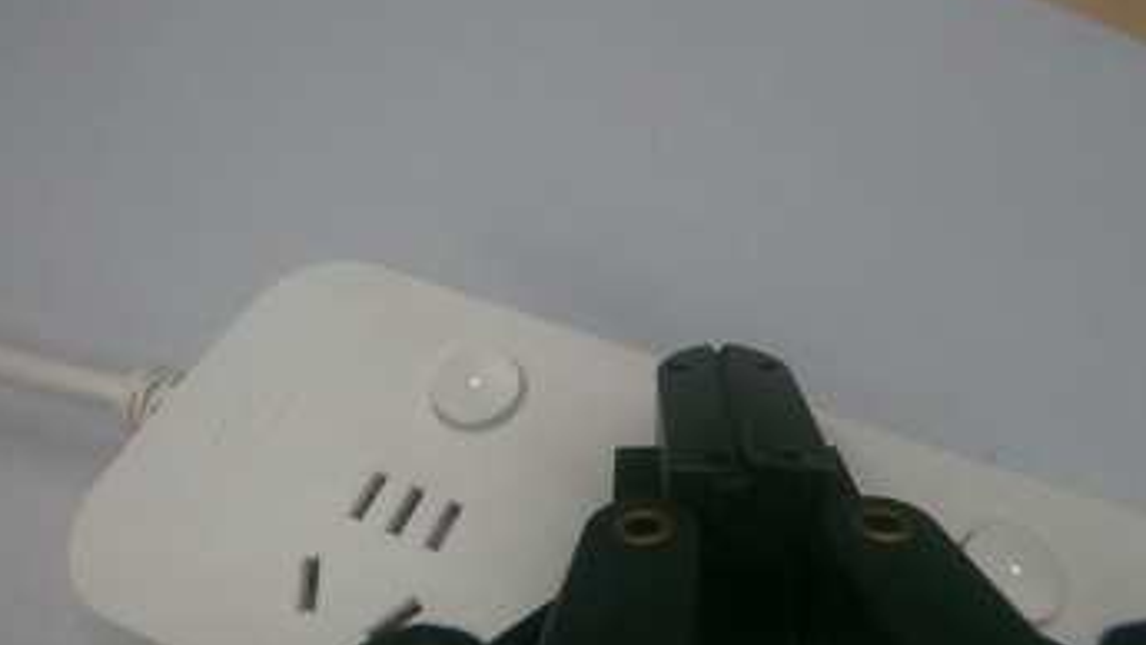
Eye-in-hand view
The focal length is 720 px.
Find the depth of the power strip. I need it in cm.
10.5 centimetres
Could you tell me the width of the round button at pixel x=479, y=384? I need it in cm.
1.4 centimetres
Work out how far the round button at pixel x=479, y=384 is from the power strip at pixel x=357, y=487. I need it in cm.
2.3 centimetres
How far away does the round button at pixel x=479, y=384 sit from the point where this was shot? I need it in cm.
11.3 centimetres
